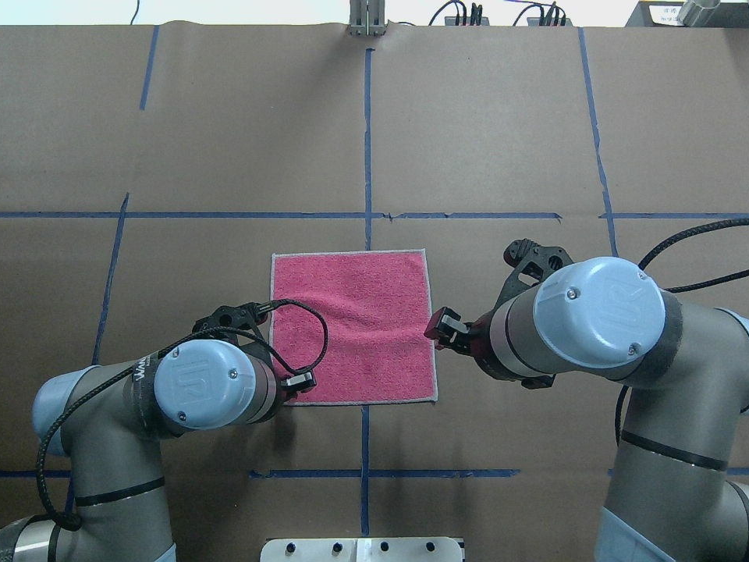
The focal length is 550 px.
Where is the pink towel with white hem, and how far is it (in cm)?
(355, 320), 82.9 cm
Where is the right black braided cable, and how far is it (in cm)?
(682, 236), 91.7 cm
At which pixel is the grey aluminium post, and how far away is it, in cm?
(367, 17), 98.9 cm
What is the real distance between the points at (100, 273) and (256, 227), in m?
0.251
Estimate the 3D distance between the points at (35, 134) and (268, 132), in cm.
40.2
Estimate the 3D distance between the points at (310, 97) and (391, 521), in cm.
71.0
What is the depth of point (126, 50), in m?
1.022
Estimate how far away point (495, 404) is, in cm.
79.2
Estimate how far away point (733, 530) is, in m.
0.389
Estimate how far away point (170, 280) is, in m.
0.856
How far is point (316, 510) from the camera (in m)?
0.739
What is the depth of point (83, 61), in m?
1.005
